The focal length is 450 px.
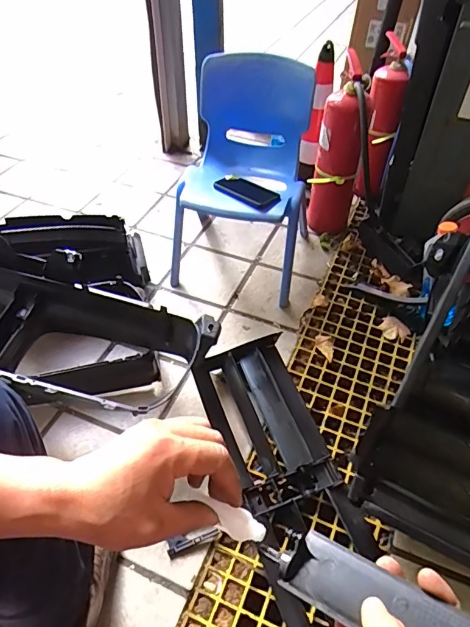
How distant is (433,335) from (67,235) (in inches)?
33.89

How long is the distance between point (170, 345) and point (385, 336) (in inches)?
22.38

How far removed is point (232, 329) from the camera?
1.193 meters

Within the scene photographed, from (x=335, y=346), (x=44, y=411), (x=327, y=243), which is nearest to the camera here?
(x=44, y=411)

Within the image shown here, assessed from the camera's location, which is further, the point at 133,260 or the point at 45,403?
the point at 133,260

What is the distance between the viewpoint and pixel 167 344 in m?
0.982

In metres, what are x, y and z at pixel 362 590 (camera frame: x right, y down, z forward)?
(0.096, 0.209, 0.343)

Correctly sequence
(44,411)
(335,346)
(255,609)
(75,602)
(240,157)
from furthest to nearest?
(240,157), (335,346), (44,411), (255,609), (75,602)

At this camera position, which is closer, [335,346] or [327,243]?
[335,346]

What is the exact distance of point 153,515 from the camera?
0.329m

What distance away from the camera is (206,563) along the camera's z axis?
804 mm

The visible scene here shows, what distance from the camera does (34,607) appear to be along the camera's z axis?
0.526 m

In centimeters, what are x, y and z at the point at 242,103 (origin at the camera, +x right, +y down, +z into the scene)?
(1.8, -55.0, 119.0)

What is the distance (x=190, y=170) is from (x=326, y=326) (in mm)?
553

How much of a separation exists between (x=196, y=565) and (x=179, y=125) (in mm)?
1595

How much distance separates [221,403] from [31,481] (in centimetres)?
73.0

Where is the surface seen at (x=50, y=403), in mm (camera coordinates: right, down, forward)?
(-410, 201, 1010)

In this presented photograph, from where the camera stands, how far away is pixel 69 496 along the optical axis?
1.064ft

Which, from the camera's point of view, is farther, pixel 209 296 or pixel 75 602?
pixel 209 296

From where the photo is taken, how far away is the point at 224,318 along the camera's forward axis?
1.215 metres

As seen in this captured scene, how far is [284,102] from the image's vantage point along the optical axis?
3.797 ft

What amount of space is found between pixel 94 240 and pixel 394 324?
2.671 ft

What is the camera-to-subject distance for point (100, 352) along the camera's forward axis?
1140 mm
